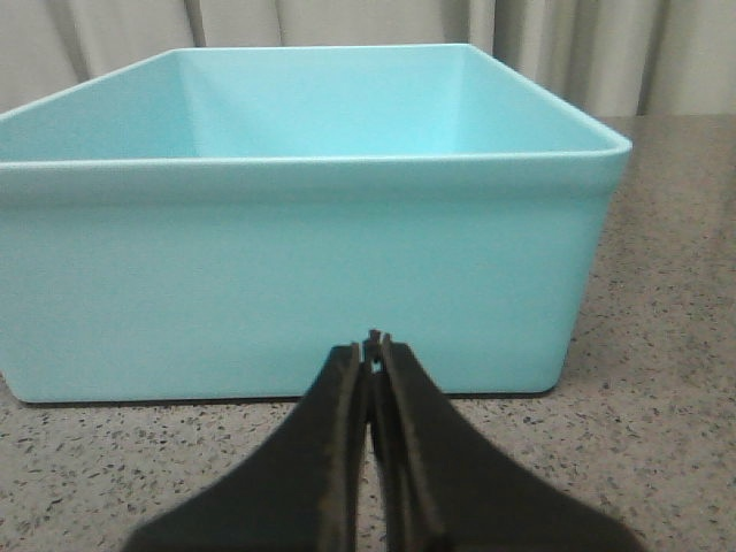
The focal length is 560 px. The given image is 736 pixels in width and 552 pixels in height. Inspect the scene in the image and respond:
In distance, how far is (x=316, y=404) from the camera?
0.301 feet

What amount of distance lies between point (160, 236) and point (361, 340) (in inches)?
3.11

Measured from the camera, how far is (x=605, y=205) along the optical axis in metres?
0.185

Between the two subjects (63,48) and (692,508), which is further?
(63,48)

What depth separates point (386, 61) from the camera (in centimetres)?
45.8

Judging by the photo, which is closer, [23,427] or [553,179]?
[553,179]

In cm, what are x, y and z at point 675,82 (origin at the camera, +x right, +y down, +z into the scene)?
(35.8, -19.7, 66.5)

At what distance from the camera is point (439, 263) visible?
0.192 metres

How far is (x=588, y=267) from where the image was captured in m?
0.199

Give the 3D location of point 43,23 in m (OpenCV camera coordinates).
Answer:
(-0.354, -0.247, 0.617)

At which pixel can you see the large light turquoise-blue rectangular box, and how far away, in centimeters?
(298, 277), 19.5 centimeters

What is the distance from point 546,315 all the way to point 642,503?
6.6cm

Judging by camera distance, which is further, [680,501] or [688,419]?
[688,419]

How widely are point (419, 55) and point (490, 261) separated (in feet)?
1.014

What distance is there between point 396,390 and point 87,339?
0.157 metres

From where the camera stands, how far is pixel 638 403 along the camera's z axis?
0.733ft

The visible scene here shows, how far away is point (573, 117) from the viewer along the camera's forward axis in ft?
0.730

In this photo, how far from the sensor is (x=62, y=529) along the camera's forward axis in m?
0.177
